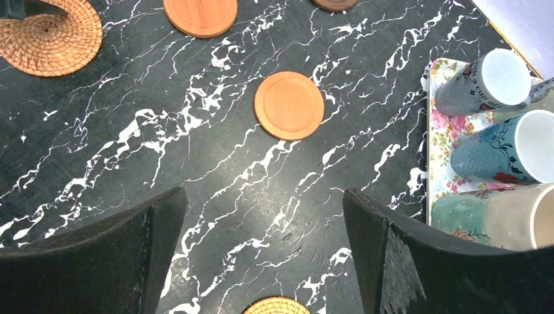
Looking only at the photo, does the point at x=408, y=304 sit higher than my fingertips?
no

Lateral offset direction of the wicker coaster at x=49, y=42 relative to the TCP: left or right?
left

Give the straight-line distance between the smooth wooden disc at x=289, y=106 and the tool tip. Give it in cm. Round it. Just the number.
23

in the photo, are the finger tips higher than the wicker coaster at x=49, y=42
no

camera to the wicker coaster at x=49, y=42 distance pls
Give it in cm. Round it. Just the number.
31

